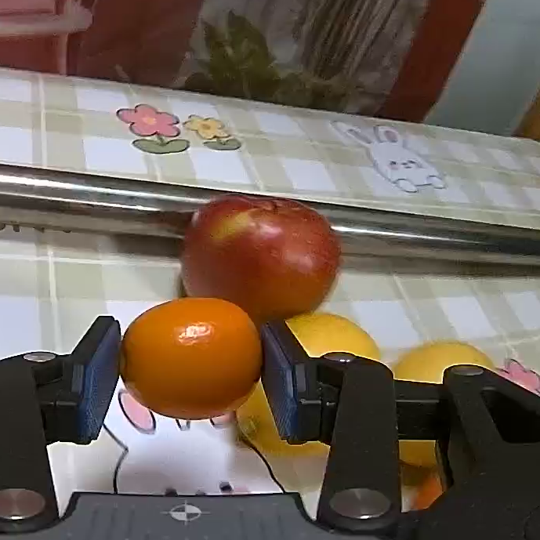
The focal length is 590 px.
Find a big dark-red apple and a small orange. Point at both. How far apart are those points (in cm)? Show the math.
Big dark-red apple: pixel (269, 255), depth: about 23.2 cm
Small orange: pixel (190, 357), depth: about 13.7 cm
Offset across the image: about 3.5 cm
Depth offset = 23.2 - 13.7 = 9.5 cm
Straight-line distance = sqrt(offset across the image^2 + depth offset^2) = sqrt(3.5^2 + 9.5^2) = 10.1 cm
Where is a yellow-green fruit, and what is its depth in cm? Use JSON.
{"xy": [425, 361], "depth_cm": 22.0}
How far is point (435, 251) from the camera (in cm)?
33.4
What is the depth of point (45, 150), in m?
0.326
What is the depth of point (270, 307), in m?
0.233
